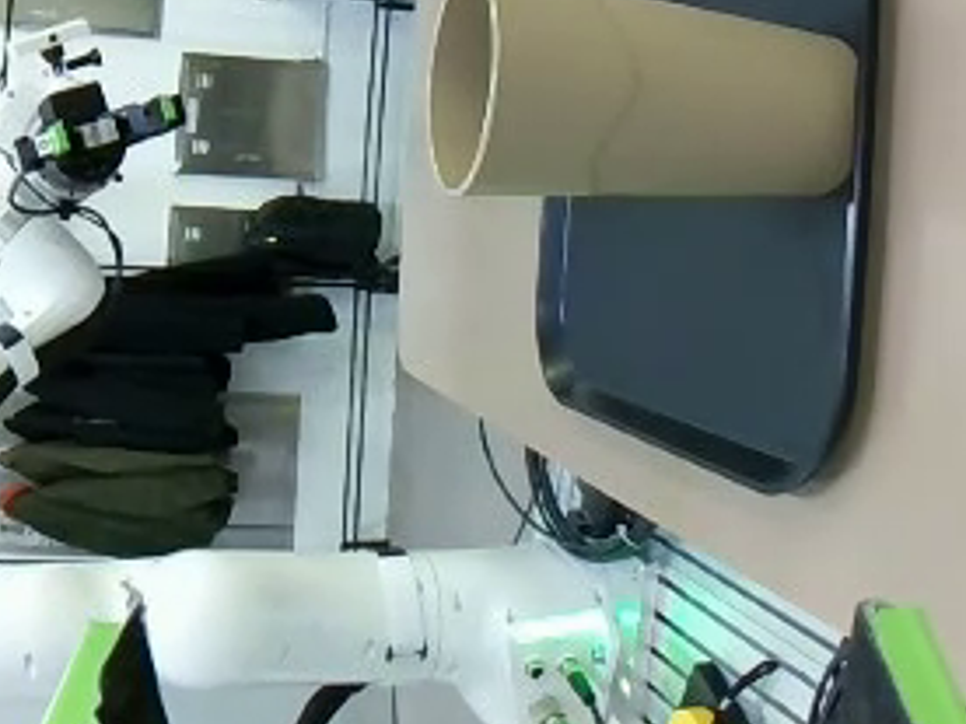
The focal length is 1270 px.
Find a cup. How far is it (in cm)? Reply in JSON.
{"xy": [575, 89], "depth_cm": 43.2}
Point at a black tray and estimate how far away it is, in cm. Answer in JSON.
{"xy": [698, 316], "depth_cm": 61.3}
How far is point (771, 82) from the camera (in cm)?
46.5
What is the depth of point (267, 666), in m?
0.925
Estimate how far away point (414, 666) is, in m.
0.975
